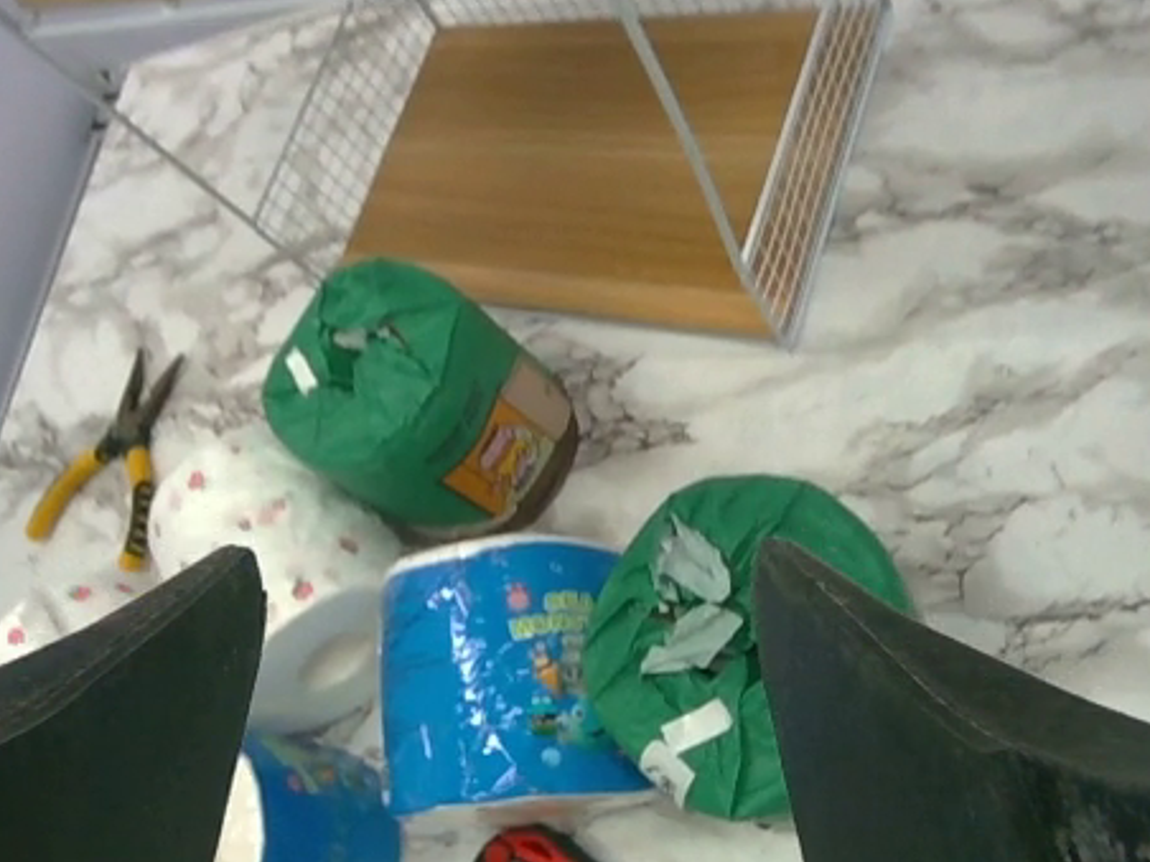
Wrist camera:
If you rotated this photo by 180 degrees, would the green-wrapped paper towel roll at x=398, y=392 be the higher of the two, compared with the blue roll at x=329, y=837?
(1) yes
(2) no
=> 2
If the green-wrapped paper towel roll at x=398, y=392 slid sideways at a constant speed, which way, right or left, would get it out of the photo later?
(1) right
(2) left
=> 1
